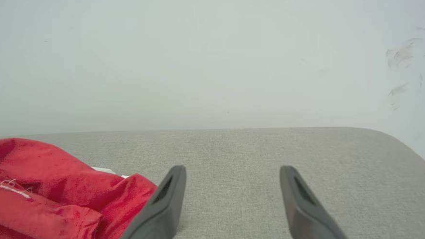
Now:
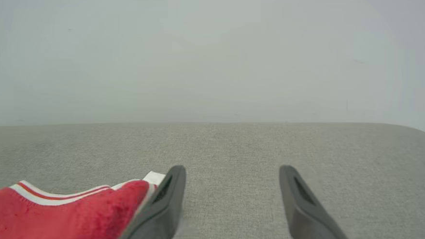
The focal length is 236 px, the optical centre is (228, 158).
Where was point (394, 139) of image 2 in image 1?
[357, 140]
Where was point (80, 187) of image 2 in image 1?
hidden
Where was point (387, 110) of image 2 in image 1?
[354, 116]
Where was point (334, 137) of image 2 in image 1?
[302, 140]
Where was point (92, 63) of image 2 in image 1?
[68, 74]
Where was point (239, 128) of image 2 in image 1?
[214, 134]
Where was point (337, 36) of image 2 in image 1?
[304, 47]
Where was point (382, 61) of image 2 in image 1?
[346, 70]
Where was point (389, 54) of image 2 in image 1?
[352, 64]
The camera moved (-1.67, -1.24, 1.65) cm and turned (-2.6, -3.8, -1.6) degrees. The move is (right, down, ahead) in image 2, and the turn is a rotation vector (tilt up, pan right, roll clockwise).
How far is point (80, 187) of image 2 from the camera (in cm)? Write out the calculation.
Same point in image 1: hidden, so can't triangulate
Depth by eye ~ 30.4 cm
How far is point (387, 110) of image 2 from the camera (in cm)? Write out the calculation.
Same point in image 1: (354, 116)
Lens distortion: small
Corrected for the turn = (354, 116) rotated by (2.6, 3.8, 1.6) degrees = (378, 107)
Shift in x = 378 - 387 = -9 px, too small to triangulate
Depth by eye ~ 58.2 cm
